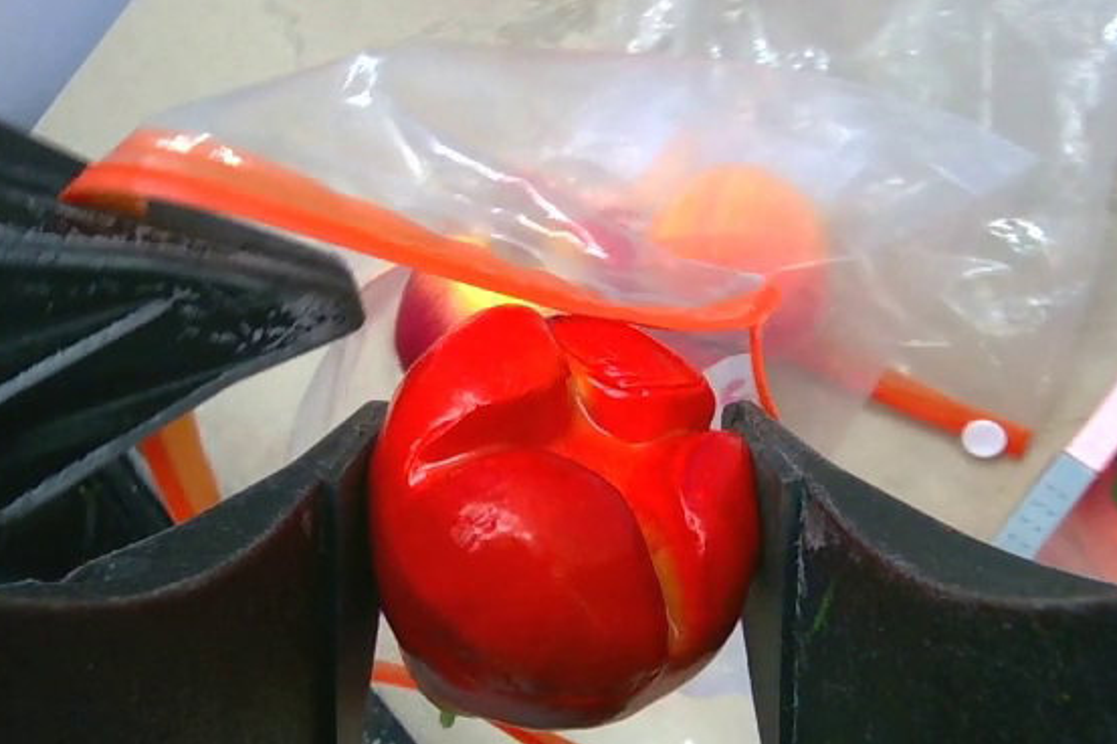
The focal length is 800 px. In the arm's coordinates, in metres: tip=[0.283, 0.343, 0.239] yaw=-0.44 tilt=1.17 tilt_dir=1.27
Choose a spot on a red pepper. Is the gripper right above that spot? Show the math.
Red pepper: at (566, 516)
Going straight down, the gripper lands at: (562, 418)
Gap right in the picture ≈ 0.015 m
Gap up in the picture ≈ -0.020 m
Picture right, in the arm's axes = (cos(yaw), sin(yaw)) = (cos(-0.44), sin(-0.44)) = (0.905, -0.426)
Picture up, in the arm's axes = (-sin(yaw), cos(yaw)) = (0.426, 0.905)
Move = gap right × picture right + gap up × picture up = 0.015 × (0.905, -0.426) + (-0.020) × (0.426, 0.905) = (0.005, -0.024) m
Target = tip + move = (0.283, 0.343) + (0.005, -0.024) = (0.288, 0.319) m
Distance to move = √(0.005² + (-0.024)²) = 0.025 m
Lined up (within 0.02 m)? 0.025 ≥ 0.02, so no
